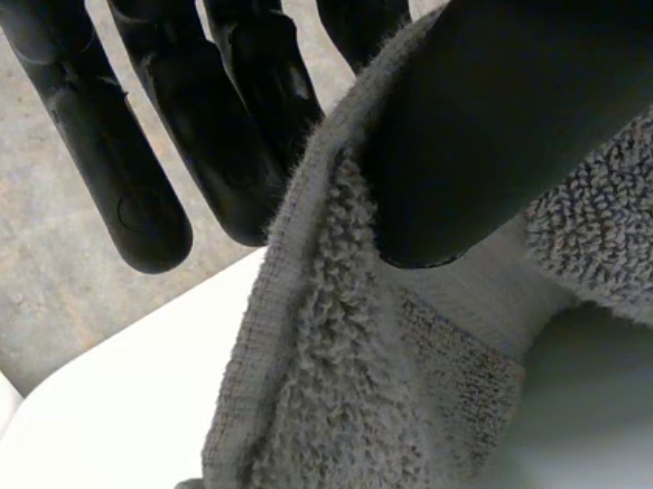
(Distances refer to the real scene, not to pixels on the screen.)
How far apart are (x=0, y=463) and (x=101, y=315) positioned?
0.179 m

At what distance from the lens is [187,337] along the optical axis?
52.3 cm

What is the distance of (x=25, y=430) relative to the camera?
1.721 ft

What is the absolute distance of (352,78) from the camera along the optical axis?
0.629m

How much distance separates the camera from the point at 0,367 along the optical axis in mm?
622

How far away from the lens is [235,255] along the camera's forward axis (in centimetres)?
64.5

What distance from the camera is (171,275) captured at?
25.15 inches

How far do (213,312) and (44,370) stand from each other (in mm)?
225

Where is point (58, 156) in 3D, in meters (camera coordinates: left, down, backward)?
(0.259, -0.086, -0.589)

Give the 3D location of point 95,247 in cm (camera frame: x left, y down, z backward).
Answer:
(23.3, 0.3, -61.6)

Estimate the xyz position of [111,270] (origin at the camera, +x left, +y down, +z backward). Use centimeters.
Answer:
(22.1, 2.7, -62.5)

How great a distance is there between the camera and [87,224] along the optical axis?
1.999 feet

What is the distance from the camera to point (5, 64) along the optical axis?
0.561 metres

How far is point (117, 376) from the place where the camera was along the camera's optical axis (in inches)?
20.74
